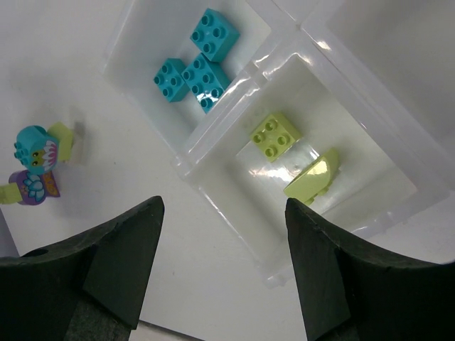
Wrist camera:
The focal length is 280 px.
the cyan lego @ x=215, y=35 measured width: 3.6 cm
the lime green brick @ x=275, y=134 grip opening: 3.4 cm
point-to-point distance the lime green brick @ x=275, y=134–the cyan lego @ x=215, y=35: 9.9 cm
